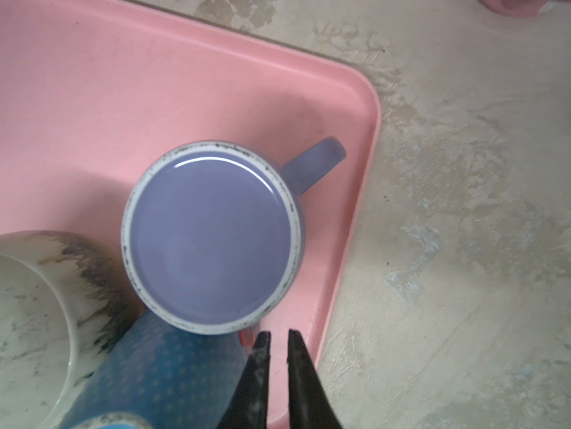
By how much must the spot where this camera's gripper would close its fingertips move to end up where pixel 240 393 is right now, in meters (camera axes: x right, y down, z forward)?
(-0.009, -0.004, -0.030)

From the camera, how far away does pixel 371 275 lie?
0.188 meters

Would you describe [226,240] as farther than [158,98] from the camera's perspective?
No

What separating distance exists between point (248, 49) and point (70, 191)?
17.0 cm

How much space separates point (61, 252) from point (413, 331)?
238 millimetres

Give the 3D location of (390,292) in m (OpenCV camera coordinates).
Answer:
(0.080, 0.056, 0.189)

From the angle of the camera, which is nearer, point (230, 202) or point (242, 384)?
point (242, 384)

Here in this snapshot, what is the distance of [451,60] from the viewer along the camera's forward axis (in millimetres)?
185

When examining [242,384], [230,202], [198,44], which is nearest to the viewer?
[242,384]

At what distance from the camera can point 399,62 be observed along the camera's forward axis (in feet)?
0.605

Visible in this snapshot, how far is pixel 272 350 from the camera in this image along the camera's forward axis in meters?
0.185

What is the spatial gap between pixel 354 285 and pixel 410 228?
2.36 inches

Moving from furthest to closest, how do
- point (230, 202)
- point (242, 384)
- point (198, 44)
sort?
point (198, 44) > point (230, 202) > point (242, 384)

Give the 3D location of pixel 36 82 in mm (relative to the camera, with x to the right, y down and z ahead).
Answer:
(-191, -95, 178)

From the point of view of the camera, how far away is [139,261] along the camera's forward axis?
0.319ft

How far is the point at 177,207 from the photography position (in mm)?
97

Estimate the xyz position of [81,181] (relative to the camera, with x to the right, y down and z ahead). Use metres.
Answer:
(-0.157, -0.024, 0.181)

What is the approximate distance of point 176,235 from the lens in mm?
98

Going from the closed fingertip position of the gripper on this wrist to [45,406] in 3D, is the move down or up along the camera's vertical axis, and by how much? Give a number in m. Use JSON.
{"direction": "down", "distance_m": 0.034}

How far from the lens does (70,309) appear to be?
0.115 meters

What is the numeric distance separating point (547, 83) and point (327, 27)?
6.79 inches

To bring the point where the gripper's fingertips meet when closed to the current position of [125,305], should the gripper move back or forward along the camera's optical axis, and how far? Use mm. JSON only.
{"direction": "forward", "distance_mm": 48}

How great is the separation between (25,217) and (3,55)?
4.61 inches

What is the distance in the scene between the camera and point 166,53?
7.05 inches

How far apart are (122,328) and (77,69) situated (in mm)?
183

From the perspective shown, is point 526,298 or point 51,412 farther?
point 526,298

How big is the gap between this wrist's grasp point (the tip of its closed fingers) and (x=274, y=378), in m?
0.114
